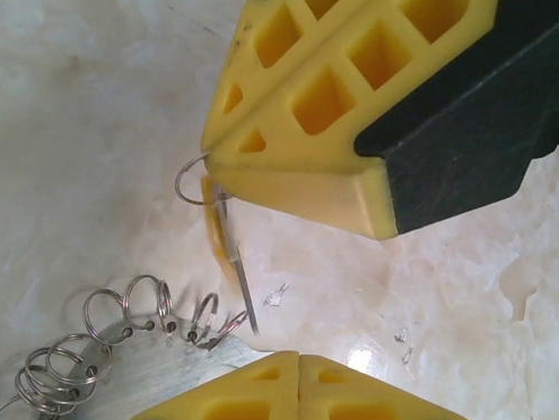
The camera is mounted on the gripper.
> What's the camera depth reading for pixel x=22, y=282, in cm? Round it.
18 centimeters.
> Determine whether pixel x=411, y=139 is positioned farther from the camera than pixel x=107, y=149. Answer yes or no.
No.
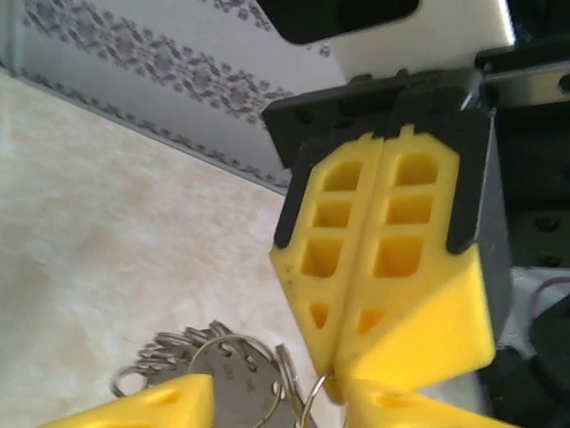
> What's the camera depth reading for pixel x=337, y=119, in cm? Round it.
14 centimeters.
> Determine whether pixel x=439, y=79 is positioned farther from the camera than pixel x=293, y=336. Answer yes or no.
No.
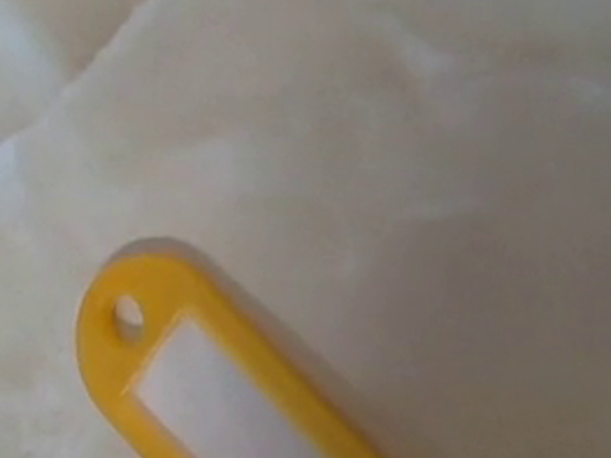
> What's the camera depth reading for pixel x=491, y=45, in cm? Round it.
9 centimeters.
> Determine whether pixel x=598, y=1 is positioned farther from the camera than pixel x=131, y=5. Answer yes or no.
No.
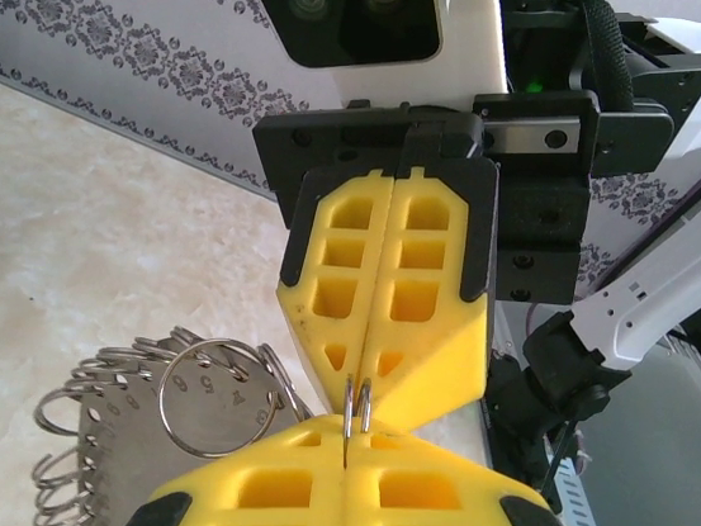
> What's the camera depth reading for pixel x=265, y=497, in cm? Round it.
7 centimeters.
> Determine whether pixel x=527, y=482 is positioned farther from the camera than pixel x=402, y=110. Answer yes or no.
Yes.
